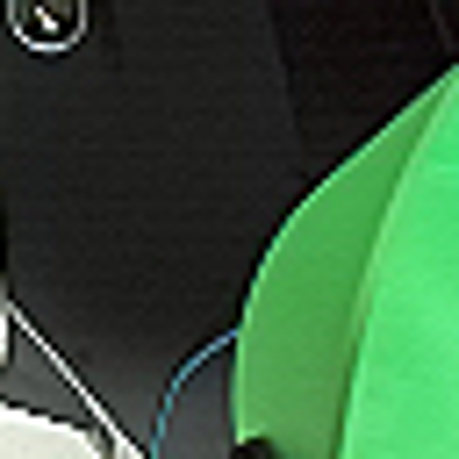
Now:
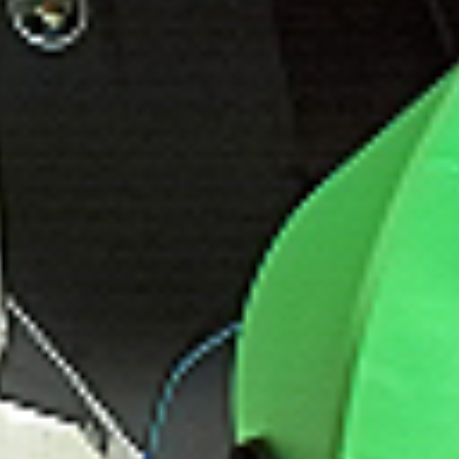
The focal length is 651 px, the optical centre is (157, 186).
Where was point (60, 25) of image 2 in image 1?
[60, 31]
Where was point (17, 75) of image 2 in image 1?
[17, 80]
